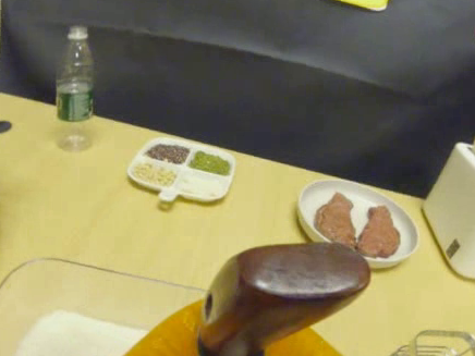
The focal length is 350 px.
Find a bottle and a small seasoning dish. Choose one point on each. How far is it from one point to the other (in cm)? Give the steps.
Bottle: pixel (75, 66), depth ≈ 49.9 cm
Small seasoning dish: pixel (178, 167), depth ≈ 58.1 cm
Offset in the image plane ≈ 23.8 cm
Depth offset = 58.1 − 49.9 = 8.2 cm
Total distance = √(offset in the image plane² + depth offset²) = √(23.8² + 8.2²) = 25.2 cm
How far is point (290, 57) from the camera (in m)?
0.699
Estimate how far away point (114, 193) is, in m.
0.503
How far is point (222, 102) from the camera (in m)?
0.763
